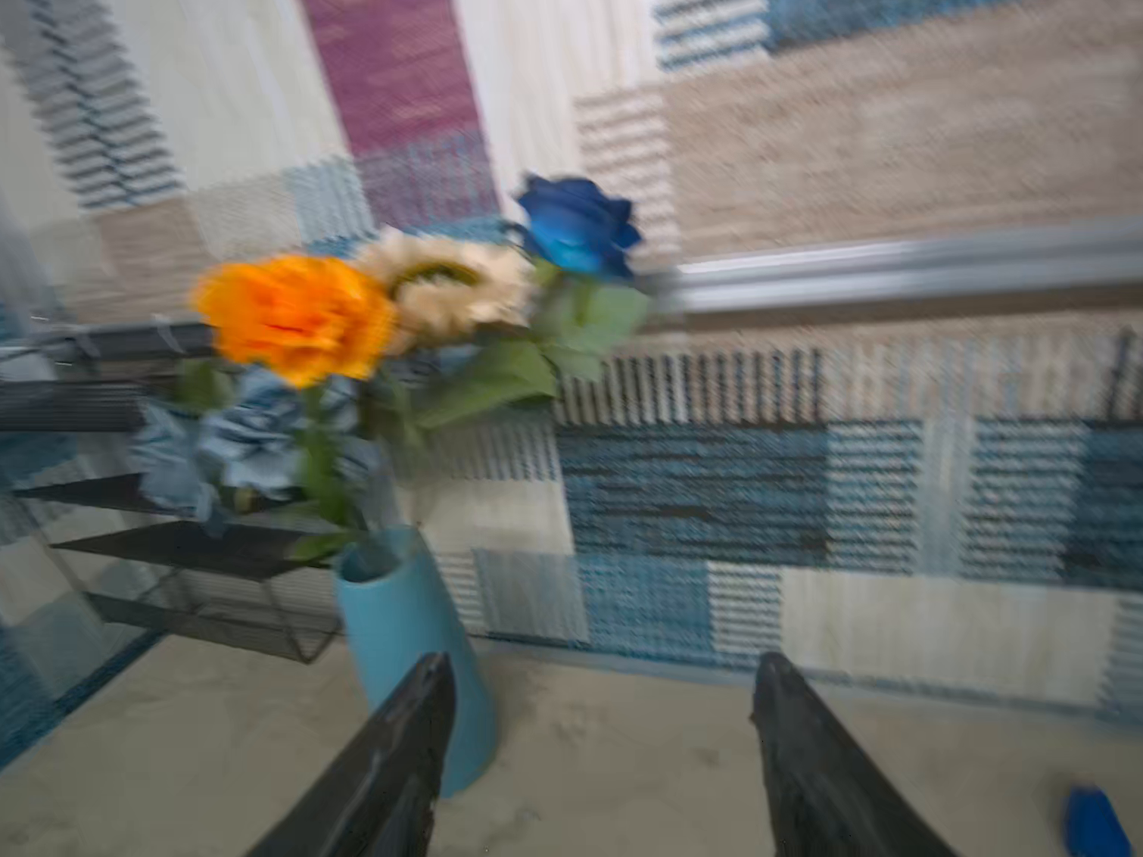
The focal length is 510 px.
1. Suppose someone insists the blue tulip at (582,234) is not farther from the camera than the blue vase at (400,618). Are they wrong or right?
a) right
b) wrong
a) right
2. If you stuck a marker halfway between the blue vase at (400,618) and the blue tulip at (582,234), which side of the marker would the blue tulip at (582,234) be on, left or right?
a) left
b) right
b) right
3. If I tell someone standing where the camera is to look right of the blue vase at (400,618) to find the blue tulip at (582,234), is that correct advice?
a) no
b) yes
b) yes
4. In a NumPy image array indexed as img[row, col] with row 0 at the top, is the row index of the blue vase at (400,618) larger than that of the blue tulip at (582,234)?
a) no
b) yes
b) yes
